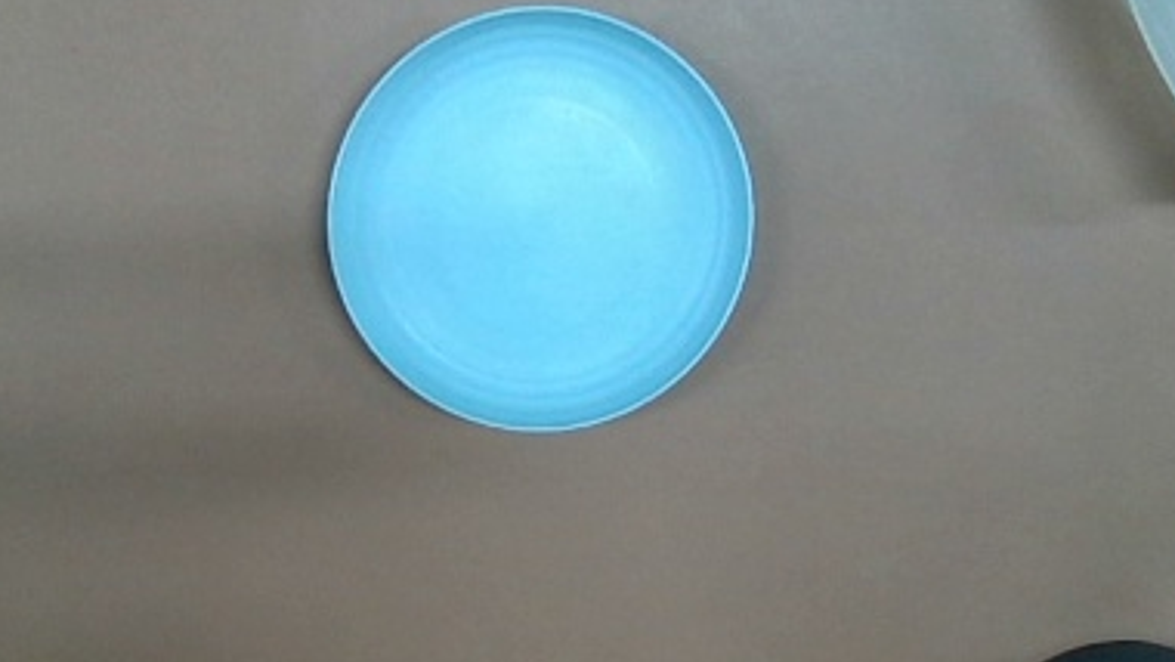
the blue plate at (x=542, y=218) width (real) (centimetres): 20.3
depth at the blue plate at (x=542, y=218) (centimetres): 58.1
